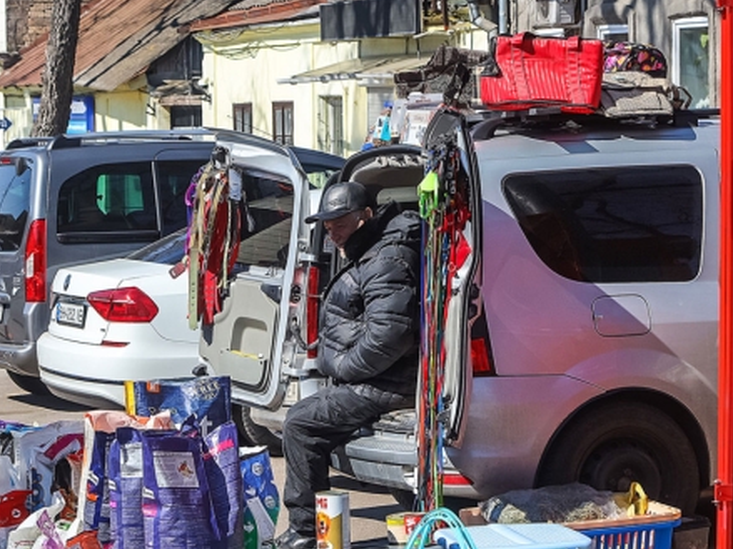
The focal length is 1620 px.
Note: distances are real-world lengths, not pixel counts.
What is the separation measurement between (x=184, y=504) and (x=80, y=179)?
6823 millimetres

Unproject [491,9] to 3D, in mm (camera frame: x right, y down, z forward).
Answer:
(1602, -3396, 20734)

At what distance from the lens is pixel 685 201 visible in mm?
7967

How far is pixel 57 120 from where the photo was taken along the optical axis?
2029 cm

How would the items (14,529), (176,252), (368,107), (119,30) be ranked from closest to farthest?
1. (14,529)
2. (176,252)
3. (368,107)
4. (119,30)

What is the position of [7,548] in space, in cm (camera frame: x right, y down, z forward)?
(-150, 114, 675)

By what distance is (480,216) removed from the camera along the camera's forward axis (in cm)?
709

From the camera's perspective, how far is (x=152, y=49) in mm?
31374

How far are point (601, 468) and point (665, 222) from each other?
1239 millimetres

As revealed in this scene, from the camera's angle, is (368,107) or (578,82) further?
(368,107)

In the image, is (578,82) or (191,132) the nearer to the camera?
(578,82)

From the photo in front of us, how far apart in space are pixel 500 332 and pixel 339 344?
75cm

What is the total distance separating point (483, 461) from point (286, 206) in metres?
3.10

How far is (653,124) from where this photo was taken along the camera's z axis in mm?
8071

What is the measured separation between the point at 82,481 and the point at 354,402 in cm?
145

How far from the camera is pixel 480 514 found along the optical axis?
24.3 feet

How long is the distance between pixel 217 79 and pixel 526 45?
21.0 m

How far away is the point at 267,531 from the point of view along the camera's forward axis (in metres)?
6.93

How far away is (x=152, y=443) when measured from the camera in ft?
20.7

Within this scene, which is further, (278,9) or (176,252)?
(278,9)

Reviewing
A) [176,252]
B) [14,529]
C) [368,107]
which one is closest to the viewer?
[14,529]

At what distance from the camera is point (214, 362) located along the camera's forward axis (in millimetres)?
9448

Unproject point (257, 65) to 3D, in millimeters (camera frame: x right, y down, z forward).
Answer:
(-1800, -3461, 26870)
